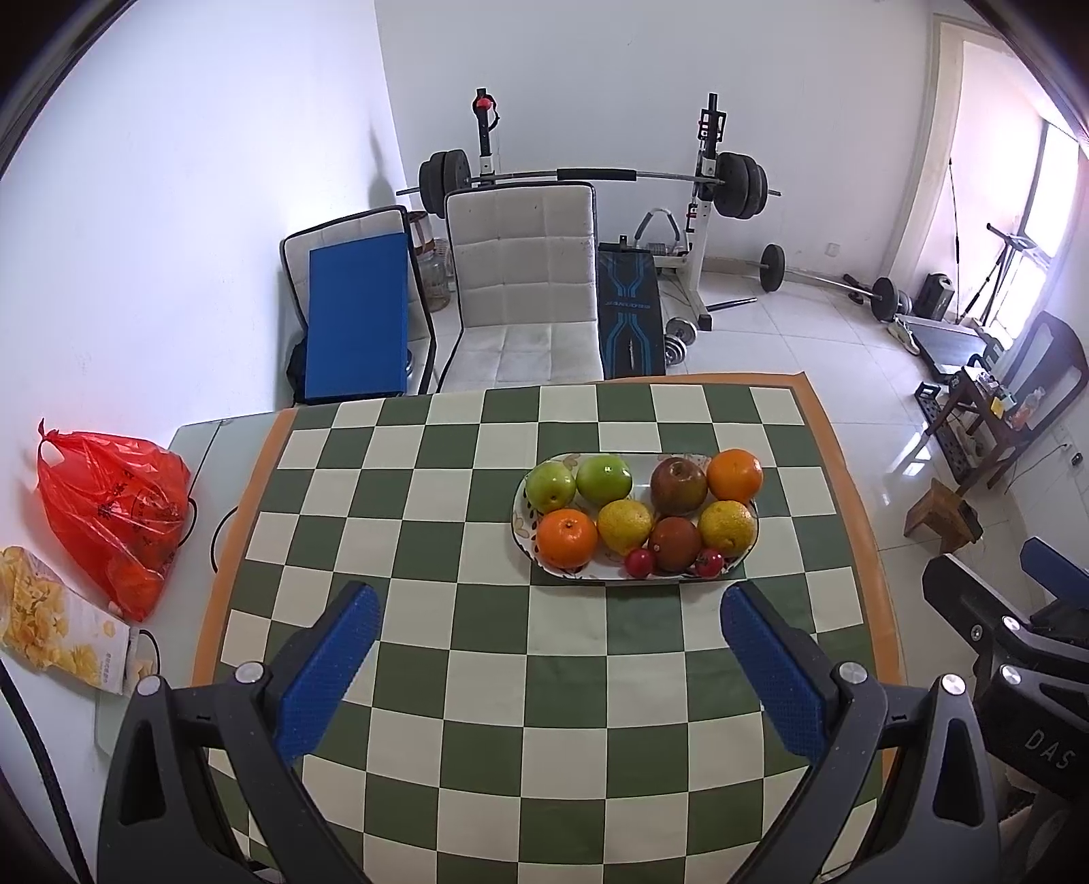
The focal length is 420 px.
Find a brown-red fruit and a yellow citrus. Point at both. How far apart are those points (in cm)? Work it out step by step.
Brown-red fruit: pixel (678, 485), depth: about 42.7 cm
Yellow citrus: pixel (625, 525), depth: about 40.3 cm
Difference in the image plane: about 7.3 cm
Depth difference = 42.7 - 40.3 = 2.4 cm
Distance = sqrt(difference in the image plane^2 + depth difference^2) = sqrt(7.3^2 + 2.4^2) = 7.7 cm
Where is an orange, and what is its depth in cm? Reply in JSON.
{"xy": [736, 474], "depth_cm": 41.9}
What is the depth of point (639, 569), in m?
0.39
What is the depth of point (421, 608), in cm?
42.2
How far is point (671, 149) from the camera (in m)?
1.62
